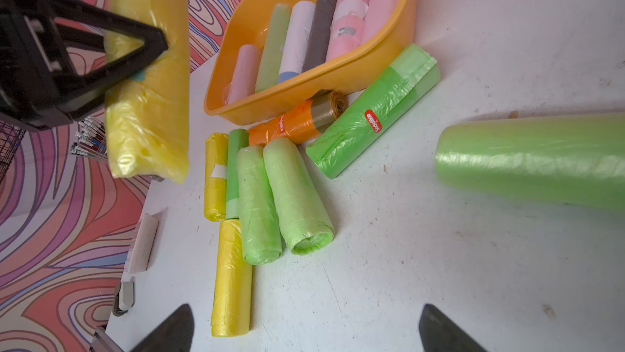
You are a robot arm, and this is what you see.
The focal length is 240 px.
Operator: Pick the item nearer the photo's left edge: the lone green roll located at x=548, y=162 or the yellow roll located at x=147, y=99?
Robot: The yellow roll.
Operator: A person stands opposite the camera, facing it. Is 'reach left from the lone green roll located at x=548, y=162' the right advice for getting the yellow roll located at x=147, y=99?
Robot: No.
